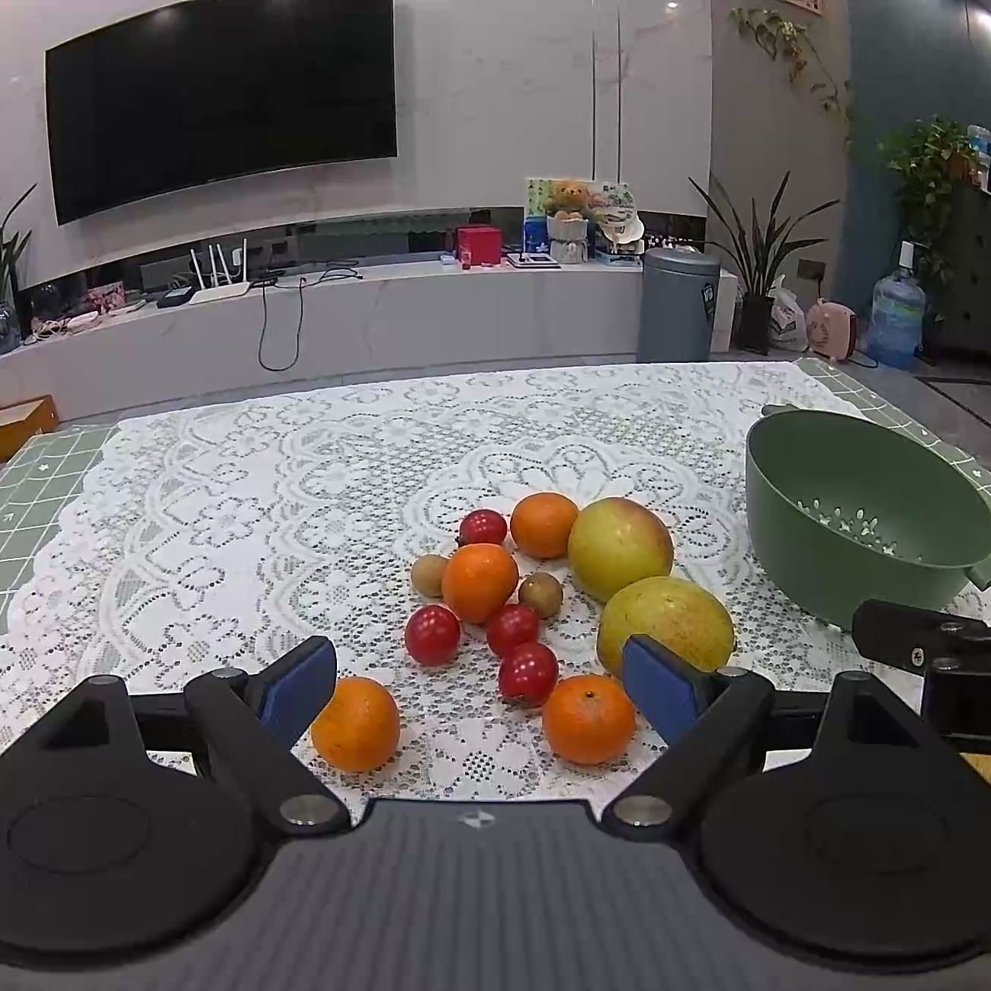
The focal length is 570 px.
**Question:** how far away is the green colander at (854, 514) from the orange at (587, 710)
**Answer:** 32.3 cm

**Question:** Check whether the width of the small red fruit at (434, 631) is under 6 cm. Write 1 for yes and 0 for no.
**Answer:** 1

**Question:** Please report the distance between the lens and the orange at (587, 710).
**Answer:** 24.2 cm

